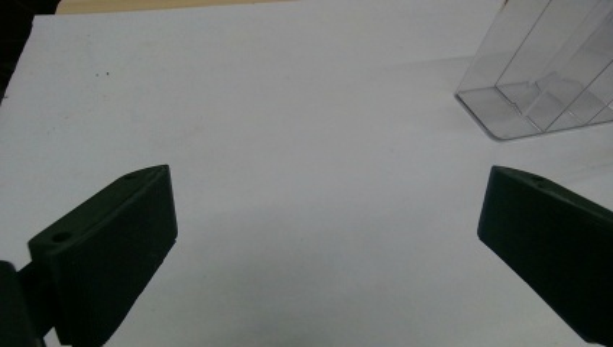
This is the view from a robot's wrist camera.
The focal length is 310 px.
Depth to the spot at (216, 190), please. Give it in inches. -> 7.4 inches
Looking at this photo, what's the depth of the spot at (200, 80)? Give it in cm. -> 25.0 centimetres
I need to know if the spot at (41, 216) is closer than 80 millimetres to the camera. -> nope
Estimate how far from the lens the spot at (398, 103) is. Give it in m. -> 0.251 metres
